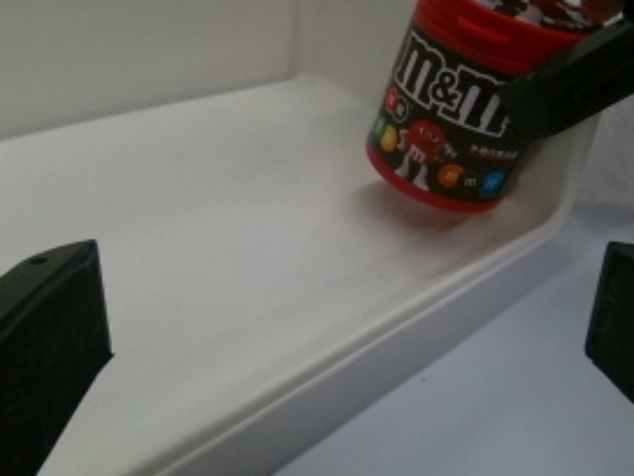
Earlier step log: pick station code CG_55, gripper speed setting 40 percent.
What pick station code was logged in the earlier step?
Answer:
The pick station code logged was CG_55.
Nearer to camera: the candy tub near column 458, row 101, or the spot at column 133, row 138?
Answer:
The candy tub near column 458, row 101
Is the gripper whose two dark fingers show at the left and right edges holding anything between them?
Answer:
No, there is nothing held between those two dark fingers.
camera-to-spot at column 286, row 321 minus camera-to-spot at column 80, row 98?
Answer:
-0.070 m
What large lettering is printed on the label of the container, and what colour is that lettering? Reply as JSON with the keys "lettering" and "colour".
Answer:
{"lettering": "m&m", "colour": "white"}
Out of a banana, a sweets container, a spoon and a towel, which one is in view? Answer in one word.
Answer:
Container
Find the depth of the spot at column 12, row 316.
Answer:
0.065 m
